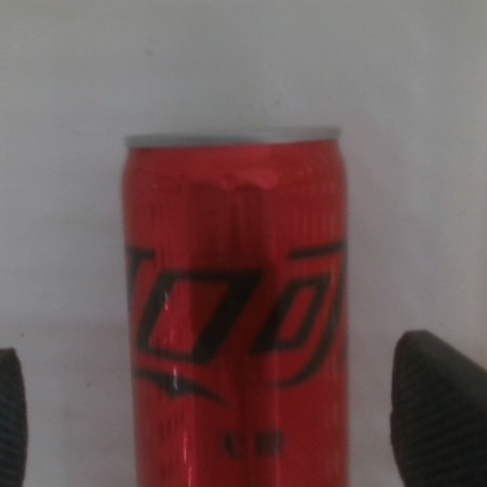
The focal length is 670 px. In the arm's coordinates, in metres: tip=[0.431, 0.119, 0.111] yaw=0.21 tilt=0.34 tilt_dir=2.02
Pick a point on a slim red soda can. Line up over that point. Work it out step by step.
Slim red soda can: at (235, 310)
Where the gripper would land: (226, 342)
Offset right in the image: about 0.002 m
Offset up in the image: about 0.008 m
Image right, in the arm's axes = (cos(yaw), sin(yaw)) = (cos(0.21), sin(0.21)) = (0.978, 0.208)
Image up, in the arm's axes = (-sin(yaw), cos(yaw)) = (-0.208, 0.978)
Move = offset right * image right + offset up * image up = 0.002 * (0.978, 0.208) + 0.008 * (-0.208, 0.978) = (0.000, 0.008) m
Target = tip + move = (0.431, 0.119) + (0.000, 0.008) = (0.431, 0.127) m
Length of the move = sqrt(0.000^2 + 0.008^2) = 0.008 m
Lined up already (within 0.02 m)? 0.008 < 0.02, so yes
